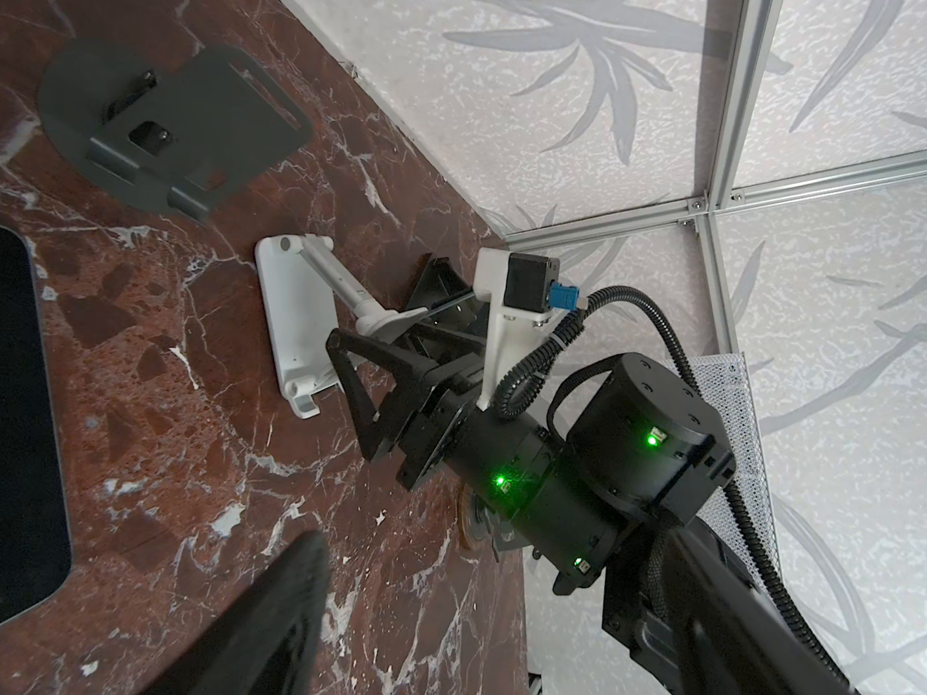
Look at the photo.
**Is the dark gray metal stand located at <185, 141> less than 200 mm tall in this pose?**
Yes.

